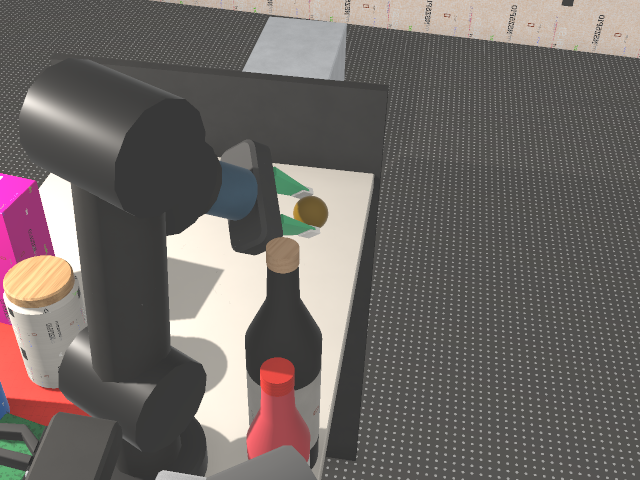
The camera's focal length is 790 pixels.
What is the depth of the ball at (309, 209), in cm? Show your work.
True size ≈ 3.9 cm
Endpoints: (295, 206), (327, 214)
Size in pixels = √((327 - 295)² + (214 - 206)²) = 33 px
Depth = focal length · true size / size in pixels = 790 · 3.9 / 33 = 93.4 cm
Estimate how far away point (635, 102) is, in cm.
318.7
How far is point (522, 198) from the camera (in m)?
2.66
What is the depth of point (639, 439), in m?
1.90
